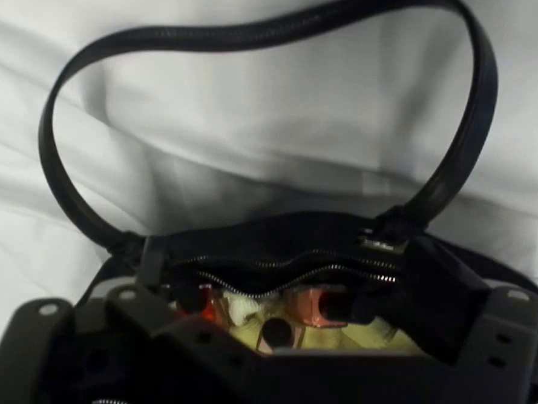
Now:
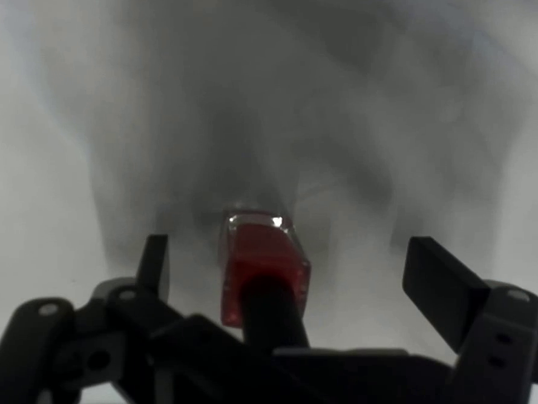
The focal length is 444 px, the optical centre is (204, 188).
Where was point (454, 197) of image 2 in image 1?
out of view
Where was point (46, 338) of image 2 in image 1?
on the gripper
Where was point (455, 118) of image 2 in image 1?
out of view
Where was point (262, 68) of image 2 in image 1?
out of view
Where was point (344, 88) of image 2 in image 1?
out of view
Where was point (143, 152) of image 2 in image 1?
out of view
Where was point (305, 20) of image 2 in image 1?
out of view
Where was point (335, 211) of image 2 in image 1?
out of view
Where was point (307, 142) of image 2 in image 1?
out of view
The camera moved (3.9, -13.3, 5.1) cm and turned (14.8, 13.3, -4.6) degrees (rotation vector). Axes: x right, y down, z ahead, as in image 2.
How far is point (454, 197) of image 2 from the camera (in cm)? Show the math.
Match in image 1: out of view, so can't triangulate
Depth ≈ 17.4 cm
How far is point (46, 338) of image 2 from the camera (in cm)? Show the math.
Match in image 1: it moves with the camera, so can't triangulate
Depth ≈ 9.7 cm
